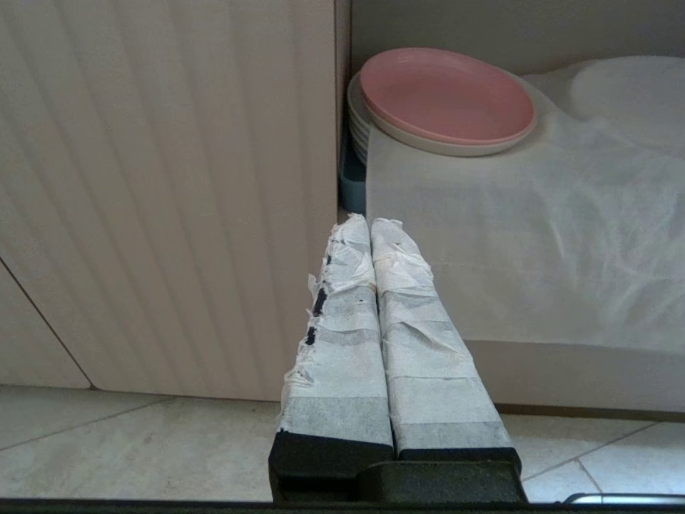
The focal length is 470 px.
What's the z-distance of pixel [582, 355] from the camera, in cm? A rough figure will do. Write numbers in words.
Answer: Sixty-two centimetres.
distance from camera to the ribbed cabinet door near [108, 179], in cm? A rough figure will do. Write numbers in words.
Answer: Forty-three centimetres.
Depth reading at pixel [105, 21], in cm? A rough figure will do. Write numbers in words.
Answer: Thirty-four centimetres.
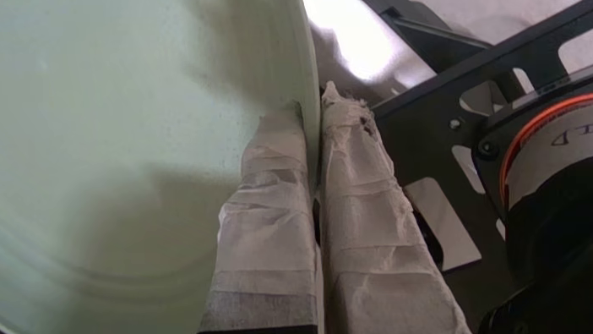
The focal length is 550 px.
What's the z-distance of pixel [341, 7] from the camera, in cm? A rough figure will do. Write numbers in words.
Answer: Forty-nine centimetres.
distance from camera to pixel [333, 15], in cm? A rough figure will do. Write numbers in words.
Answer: Forty-nine centimetres.
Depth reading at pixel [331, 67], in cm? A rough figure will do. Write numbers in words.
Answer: Fifty-one centimetres.
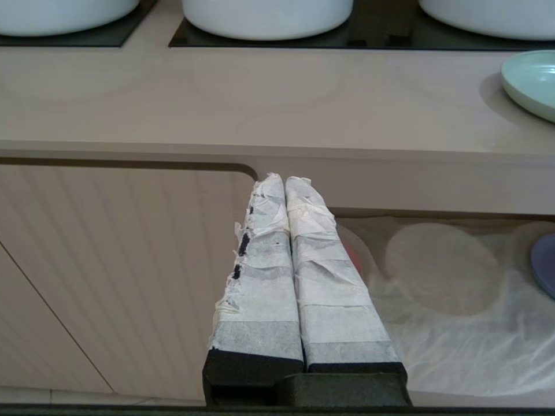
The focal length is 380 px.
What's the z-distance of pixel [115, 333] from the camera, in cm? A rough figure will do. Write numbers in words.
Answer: Seventy-two centimetres.
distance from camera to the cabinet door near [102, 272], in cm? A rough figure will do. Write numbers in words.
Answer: Fifty-eight centimetres.
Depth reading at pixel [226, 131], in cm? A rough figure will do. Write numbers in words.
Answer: Forty-four centimetres.
